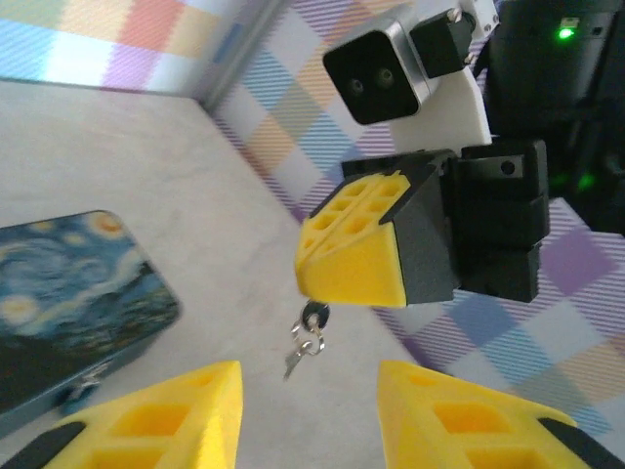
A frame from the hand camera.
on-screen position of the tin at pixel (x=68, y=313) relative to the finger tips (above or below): above
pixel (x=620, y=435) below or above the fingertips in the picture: below
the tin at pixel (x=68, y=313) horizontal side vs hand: left
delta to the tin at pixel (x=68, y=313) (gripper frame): 7.0 inches to the left, 4.0 inches down, 6.3 inches forward
